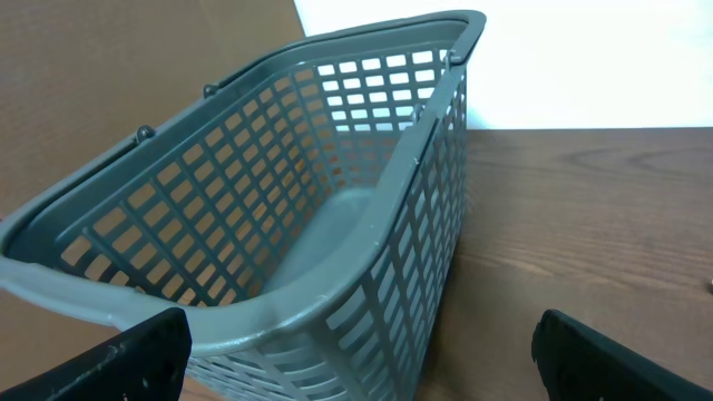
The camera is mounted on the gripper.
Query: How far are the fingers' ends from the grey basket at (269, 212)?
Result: Roughly 40.6 cm
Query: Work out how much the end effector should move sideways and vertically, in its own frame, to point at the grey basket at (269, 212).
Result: 12.0 cm left; 15.4 cm down
